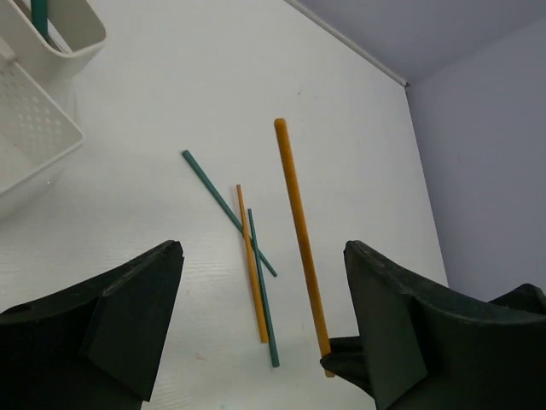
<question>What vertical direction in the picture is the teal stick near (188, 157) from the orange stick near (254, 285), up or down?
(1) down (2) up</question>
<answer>2</answer>
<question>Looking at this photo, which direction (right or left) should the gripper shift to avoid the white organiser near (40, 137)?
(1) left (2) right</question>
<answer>2</answer>
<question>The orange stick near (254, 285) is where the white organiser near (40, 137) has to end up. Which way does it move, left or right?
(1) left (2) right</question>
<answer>2</answer>
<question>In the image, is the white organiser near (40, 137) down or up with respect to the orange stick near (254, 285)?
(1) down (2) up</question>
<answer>2</answer>
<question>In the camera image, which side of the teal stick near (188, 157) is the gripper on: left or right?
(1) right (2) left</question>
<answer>1</answer>
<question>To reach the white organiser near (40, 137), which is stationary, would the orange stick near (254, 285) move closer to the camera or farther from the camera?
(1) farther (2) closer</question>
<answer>2</answer>
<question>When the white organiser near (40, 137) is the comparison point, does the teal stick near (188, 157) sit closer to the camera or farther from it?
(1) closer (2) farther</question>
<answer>2</answer>
